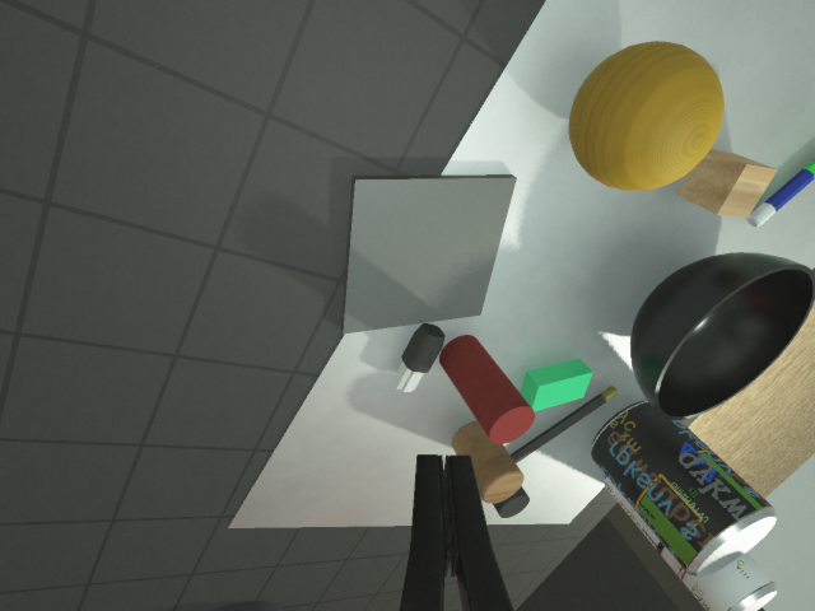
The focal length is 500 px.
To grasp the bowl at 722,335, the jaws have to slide right.
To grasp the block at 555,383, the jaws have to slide right.
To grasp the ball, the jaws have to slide right.
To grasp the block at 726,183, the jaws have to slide right.
